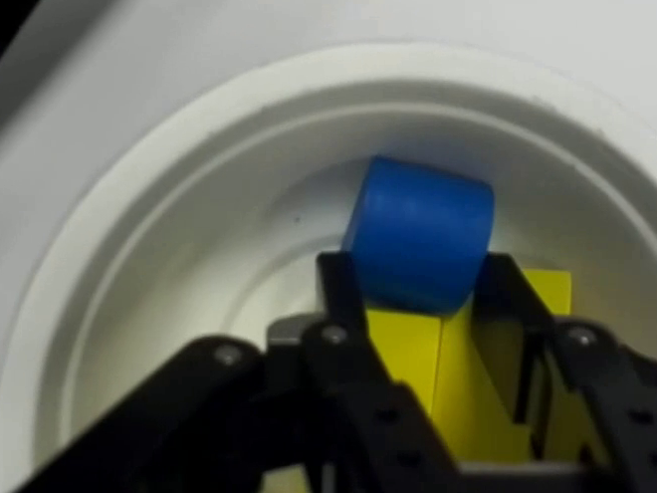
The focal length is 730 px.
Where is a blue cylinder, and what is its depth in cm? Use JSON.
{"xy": [417, 237], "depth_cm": 16.3}
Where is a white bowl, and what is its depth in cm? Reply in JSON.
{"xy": [191, 237], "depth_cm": 16.5}
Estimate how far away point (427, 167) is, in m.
0.171
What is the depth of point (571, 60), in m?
0.198
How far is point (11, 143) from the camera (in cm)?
18.4
